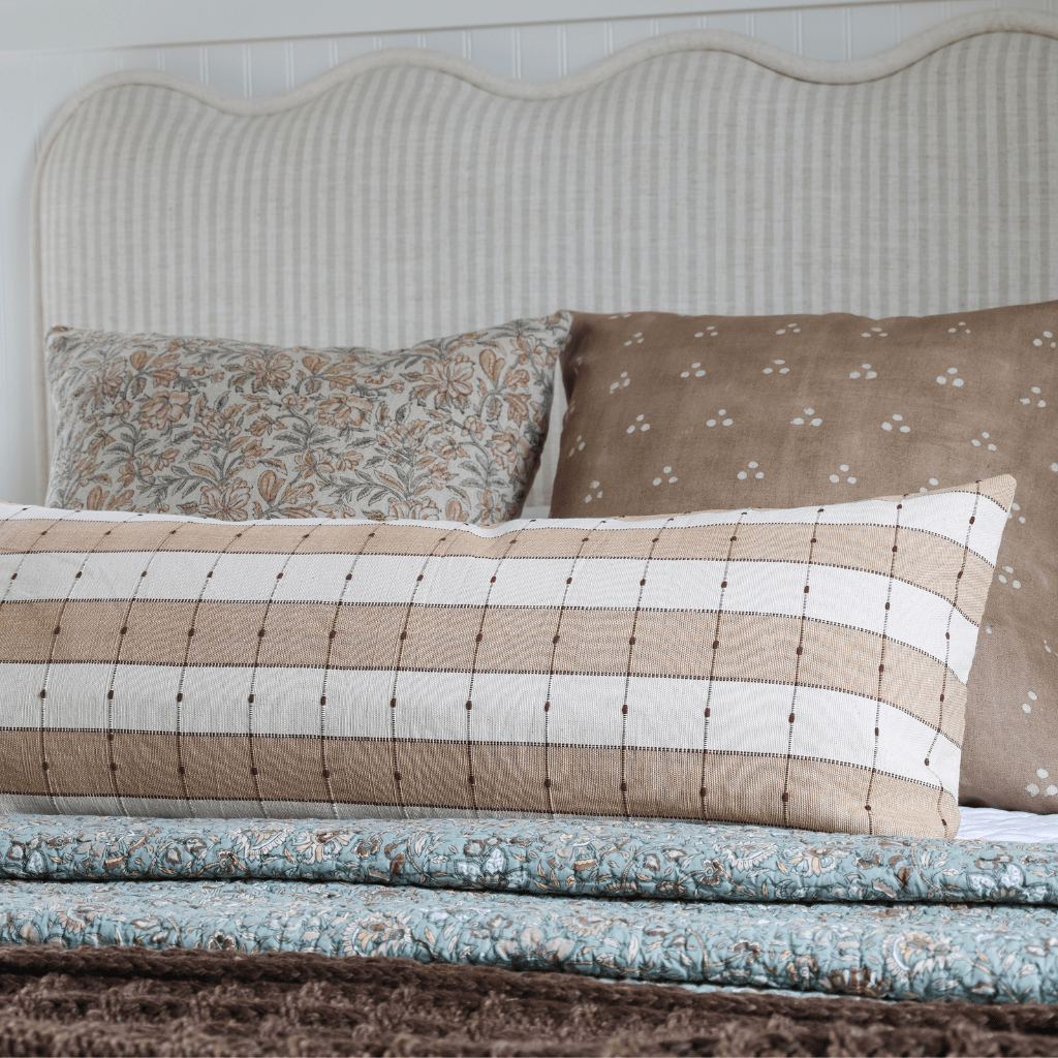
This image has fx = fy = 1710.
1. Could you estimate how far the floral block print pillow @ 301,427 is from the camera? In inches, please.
approximately 69.4 inches
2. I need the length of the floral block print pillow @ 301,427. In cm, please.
approximately 51.0 centimeters
